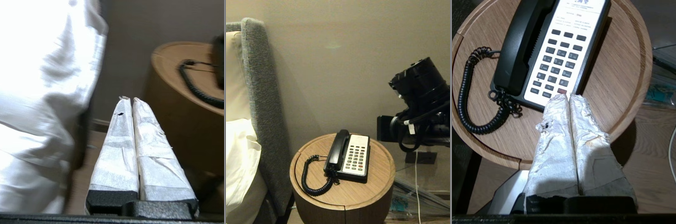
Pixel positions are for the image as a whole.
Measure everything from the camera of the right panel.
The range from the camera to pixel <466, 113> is 36.5 centimetres.
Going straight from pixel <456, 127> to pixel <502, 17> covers 24.0 centimetres.
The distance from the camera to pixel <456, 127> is 36.1 centimetres.
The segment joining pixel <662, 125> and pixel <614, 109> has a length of 62.2 centimetres.
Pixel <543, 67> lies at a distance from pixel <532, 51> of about 3.4 centimetres.
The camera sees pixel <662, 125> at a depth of 86.4 centimetres.
